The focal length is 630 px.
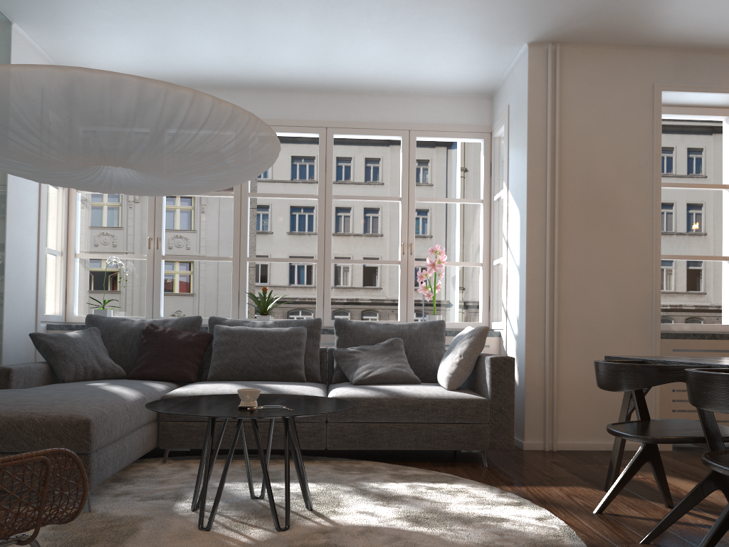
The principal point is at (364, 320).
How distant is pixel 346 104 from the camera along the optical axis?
522 cm

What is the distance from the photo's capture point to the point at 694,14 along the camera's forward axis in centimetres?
392

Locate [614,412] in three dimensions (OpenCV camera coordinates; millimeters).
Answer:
(1712, 630, 4319)

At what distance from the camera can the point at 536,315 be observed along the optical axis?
4303 millimetres

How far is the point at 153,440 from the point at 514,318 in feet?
8.49

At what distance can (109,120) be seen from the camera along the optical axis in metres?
2.24

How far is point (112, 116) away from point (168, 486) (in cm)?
175

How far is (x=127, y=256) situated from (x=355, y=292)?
54412mm

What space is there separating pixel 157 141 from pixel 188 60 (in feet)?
8.82

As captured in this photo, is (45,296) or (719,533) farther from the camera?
(45,296)

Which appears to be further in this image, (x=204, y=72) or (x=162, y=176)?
(x=204, y=72)

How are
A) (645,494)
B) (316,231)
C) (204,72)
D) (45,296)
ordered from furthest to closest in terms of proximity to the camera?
(316,231)
(45,296)
(204,72)
(645,494)

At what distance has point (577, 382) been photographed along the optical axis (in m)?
4.31

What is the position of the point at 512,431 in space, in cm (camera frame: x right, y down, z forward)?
(87, 65, 370)

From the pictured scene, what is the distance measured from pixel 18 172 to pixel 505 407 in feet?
9.14

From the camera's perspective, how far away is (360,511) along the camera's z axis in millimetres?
2679

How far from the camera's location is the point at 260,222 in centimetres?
6109

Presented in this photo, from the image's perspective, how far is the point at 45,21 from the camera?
4.14m

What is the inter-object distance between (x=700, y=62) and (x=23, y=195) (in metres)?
4.80

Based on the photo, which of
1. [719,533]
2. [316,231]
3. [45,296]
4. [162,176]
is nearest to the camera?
[719,533]

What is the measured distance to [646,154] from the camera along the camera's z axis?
14.3 feet

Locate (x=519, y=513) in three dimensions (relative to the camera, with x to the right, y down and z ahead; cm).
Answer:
(66, 82, 268)

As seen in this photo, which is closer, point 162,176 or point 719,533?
point 719,533
